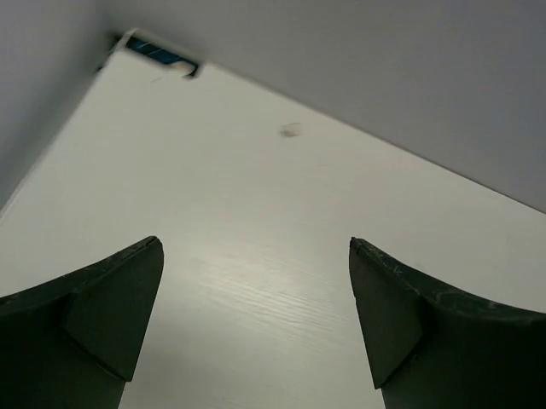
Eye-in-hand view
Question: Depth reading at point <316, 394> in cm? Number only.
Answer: 38.4

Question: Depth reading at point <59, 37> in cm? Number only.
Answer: 38.6

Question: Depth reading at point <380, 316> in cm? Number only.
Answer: 10.7

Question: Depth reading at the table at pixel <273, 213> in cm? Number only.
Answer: 43.3

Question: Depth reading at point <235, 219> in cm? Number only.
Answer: 42.0

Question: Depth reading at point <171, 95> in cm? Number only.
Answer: 44.8

